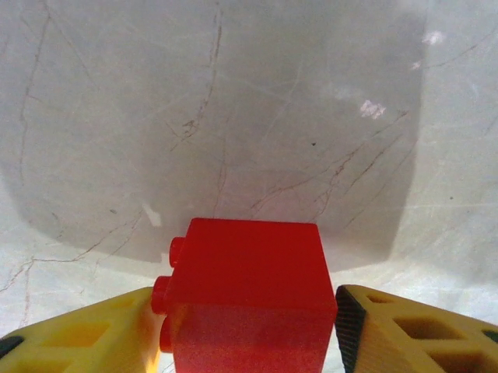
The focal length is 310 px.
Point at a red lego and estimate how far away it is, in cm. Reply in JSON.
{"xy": [246, 298], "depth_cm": 7.0}
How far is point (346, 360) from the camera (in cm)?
8.3
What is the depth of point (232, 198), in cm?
9.0
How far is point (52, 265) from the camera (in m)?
0.11
